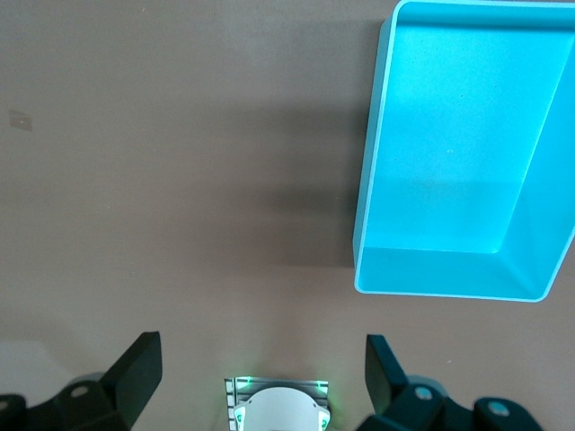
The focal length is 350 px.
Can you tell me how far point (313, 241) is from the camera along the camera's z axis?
521 mm

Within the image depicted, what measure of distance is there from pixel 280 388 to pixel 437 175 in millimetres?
469

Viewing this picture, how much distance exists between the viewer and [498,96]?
1.384 feet

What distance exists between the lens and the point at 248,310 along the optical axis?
58.3 centimetres

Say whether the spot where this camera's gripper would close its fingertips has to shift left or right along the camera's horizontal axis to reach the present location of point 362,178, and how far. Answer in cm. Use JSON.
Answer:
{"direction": "right", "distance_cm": 10.6}

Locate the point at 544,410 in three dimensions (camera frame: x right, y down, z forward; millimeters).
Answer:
(486, 371, 661)

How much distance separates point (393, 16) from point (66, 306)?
0.65 metres

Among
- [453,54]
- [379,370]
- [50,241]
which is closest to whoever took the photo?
[379,370]

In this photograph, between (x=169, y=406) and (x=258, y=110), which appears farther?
(x=169, y=406)

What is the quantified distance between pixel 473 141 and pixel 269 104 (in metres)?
0.27

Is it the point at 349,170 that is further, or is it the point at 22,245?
the point at 22,245

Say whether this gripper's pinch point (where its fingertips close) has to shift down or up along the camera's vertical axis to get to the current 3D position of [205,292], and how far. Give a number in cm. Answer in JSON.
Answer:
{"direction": "down", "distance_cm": 6.4}

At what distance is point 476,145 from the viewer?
449 millimetres

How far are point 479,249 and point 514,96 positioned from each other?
0.21 m

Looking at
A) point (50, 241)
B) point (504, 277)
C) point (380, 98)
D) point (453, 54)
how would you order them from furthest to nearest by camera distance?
point (50, 241) → point (504, 277) → point (453, 54) → point (380, 98)

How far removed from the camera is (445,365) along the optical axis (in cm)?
62.1

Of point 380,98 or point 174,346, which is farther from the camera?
point 174,346

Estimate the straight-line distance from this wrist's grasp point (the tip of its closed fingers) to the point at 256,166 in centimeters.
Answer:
33.7

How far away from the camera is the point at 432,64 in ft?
1.34

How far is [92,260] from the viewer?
1.814ft

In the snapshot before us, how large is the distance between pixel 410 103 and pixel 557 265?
10.26 inches

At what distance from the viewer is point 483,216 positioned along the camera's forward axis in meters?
0.49

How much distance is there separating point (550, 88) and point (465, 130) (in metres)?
0.10

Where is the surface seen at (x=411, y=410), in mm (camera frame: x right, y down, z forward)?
(34, 55, 97)

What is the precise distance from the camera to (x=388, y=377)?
4.49 inches

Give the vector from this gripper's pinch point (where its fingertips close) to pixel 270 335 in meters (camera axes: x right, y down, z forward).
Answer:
(-0.022, 0.147, 0.442)

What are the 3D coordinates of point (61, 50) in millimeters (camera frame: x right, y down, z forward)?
(-278, -203, 420)
